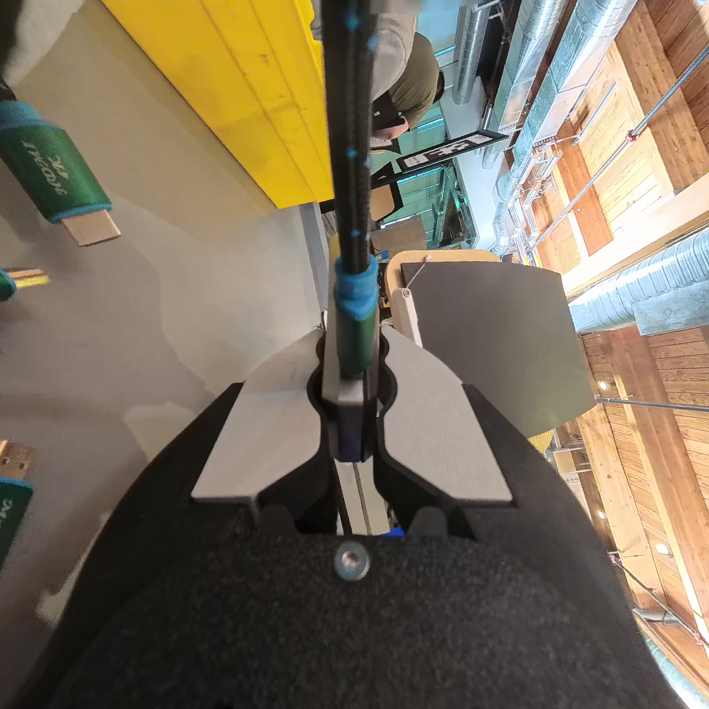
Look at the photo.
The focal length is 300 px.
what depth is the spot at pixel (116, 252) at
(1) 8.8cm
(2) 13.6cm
(2)
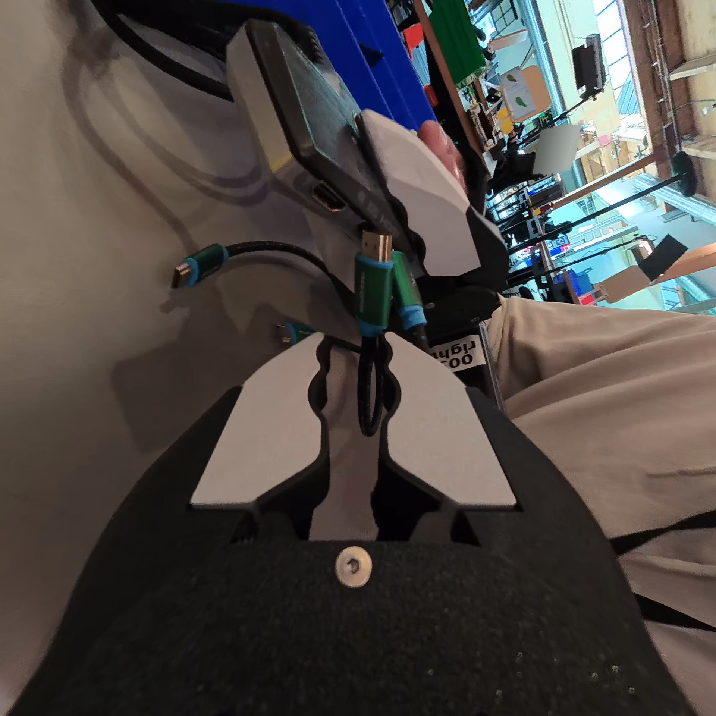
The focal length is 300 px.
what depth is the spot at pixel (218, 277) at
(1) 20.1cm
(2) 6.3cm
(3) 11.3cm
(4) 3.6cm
(1)
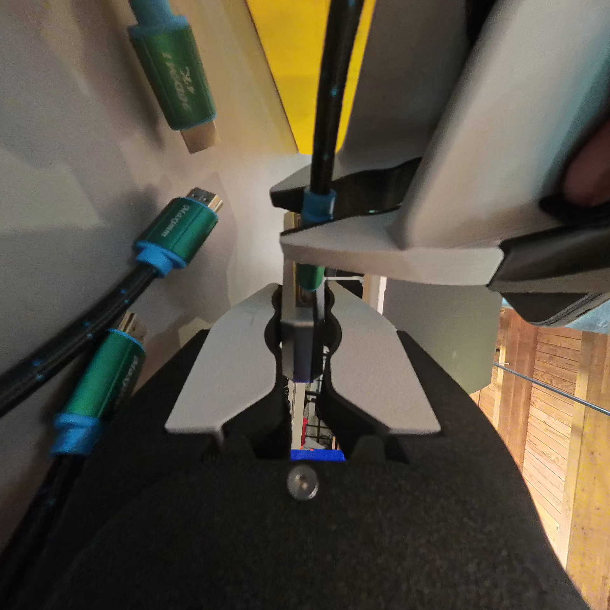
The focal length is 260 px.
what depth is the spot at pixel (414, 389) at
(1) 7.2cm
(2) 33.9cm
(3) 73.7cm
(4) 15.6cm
(1)
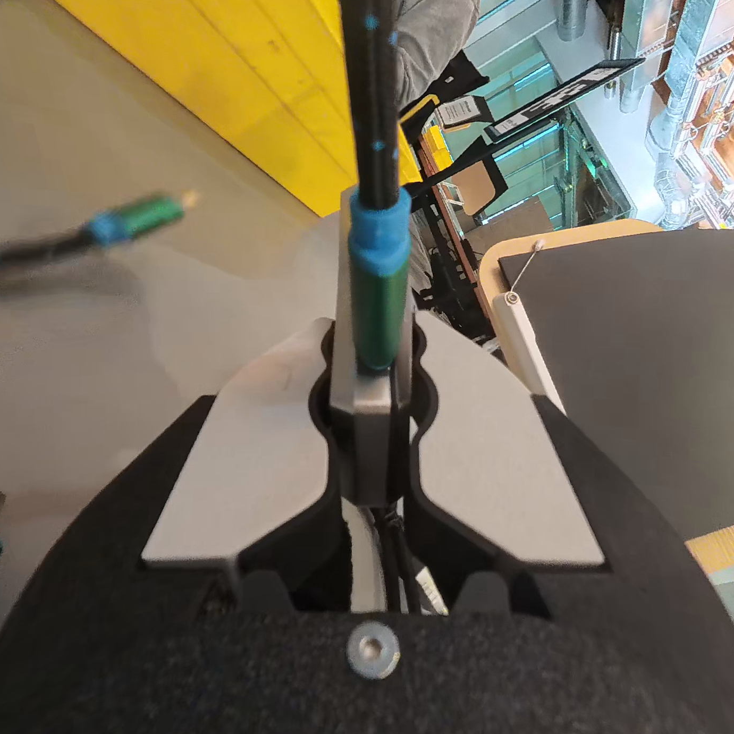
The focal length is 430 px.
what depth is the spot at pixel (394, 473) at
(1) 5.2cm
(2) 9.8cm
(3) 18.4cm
(2)
